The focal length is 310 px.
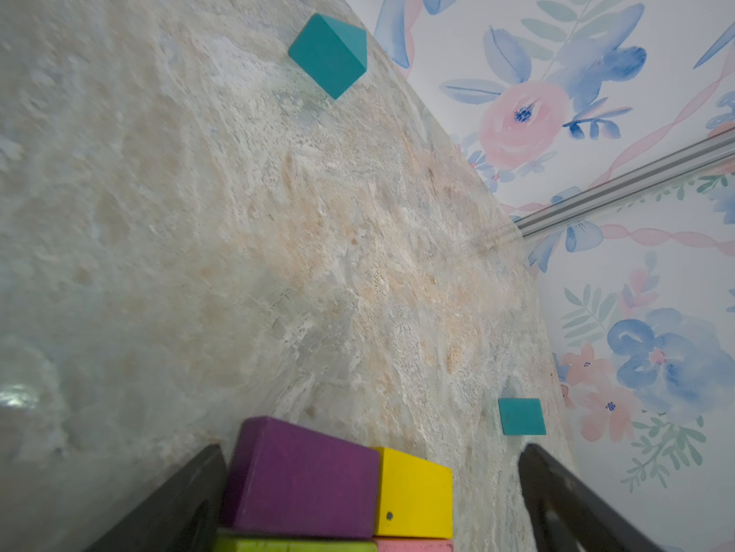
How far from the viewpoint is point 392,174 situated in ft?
0.837

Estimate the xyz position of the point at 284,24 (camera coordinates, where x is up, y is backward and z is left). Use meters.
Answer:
(0.150, -0.201, 0.053)

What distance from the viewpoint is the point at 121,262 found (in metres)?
0.097

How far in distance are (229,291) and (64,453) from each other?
0.060m

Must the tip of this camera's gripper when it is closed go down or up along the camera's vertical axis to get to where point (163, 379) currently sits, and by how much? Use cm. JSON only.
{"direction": "up", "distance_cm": 2.2}

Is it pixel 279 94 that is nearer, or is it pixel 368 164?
pixel 279 94

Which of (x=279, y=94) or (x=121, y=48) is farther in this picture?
(x=279, y=94)

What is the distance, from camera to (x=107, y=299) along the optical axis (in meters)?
0.092

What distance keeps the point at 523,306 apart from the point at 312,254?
1.326 ft

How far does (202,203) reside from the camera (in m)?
0.123

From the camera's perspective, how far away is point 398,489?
0.136 metres

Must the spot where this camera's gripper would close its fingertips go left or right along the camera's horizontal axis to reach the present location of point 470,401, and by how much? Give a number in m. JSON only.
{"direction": "right", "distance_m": 0.081}

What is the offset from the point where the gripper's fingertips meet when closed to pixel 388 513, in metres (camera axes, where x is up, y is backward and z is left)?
(-0.041, -0.033, -0.007)

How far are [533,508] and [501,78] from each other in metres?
0.441

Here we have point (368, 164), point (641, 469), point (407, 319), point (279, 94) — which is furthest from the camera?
point (641, 469)

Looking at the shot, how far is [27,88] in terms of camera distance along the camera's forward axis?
93mm

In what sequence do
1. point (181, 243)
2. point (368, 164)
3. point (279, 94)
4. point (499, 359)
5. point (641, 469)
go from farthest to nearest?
point (641, 469), point (499, 359), point (368, 164), point (279, 94), point (181, 243)

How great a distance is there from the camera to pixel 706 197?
0.477 metres

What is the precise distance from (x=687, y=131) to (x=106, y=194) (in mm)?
709

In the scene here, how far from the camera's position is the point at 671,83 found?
0.405m

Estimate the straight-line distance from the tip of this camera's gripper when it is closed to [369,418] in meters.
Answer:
0.064

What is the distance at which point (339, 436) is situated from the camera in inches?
5.48

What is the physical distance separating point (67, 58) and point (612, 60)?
517 mm

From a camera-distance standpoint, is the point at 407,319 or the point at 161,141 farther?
the point at 407,319

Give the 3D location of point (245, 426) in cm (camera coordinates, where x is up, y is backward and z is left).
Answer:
(-4.9, -10.7, 4.2)

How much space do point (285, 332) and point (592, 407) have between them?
57.3 centimetres

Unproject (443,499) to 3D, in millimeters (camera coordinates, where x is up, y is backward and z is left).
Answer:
(-109, -158, -40)
